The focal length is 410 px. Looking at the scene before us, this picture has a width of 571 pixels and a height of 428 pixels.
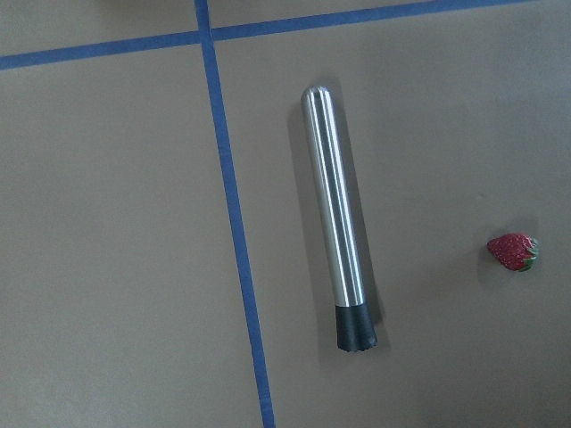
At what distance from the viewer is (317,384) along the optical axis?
347 millimetres

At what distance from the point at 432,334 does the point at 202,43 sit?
11.97 inches

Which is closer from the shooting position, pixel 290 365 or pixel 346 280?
pixel 346 280

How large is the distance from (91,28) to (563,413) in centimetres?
51.0

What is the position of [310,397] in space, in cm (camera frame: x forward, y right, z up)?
(34.7, 2.0, -15.1)

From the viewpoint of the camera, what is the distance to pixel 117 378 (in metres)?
0.335

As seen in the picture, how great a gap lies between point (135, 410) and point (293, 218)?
203 millimetres

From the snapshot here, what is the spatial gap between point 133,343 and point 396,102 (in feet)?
0.948

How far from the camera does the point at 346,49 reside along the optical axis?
33.3 cm

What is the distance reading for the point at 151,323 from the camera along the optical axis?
334 millimetres

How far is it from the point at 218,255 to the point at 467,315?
0.217m

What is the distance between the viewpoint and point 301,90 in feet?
1.092

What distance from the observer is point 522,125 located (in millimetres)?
347

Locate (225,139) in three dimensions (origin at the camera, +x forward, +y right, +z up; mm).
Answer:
(331, -48, 61)

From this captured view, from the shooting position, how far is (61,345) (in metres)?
0.330

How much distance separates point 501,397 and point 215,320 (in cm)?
25.6

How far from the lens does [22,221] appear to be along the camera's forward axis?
323mm

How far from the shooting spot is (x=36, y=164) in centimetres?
32.2

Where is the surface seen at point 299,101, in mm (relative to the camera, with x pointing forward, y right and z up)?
(333, 11, 93)

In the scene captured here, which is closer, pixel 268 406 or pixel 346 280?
pixel 346 280
